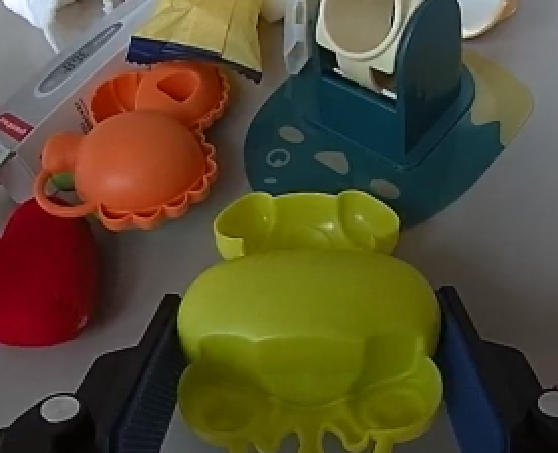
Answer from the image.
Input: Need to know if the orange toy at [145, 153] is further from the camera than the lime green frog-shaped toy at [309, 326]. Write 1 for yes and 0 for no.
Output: 1
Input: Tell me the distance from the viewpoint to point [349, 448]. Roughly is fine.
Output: Approx. 9 centimetres.
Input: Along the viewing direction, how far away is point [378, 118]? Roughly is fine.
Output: Approx. 15 centimetres.
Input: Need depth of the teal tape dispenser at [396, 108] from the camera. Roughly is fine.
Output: Approx. 14 centimetres.
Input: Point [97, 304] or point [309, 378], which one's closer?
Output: Point [309, 378].
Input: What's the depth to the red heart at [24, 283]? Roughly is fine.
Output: Approx. 13 centimetres.
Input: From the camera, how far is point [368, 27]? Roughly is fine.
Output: Approx. 13 centimetres.
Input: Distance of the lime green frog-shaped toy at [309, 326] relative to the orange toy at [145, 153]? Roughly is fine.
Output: Approx. 7 centimetres.
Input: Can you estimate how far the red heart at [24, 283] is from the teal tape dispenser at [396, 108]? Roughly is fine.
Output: Approx. 11 centimetres.
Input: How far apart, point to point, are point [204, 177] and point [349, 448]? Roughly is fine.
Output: Approx. 8 centimetres.
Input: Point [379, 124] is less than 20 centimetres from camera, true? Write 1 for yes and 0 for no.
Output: 1
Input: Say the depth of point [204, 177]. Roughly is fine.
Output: Approx. 15 centimetres.
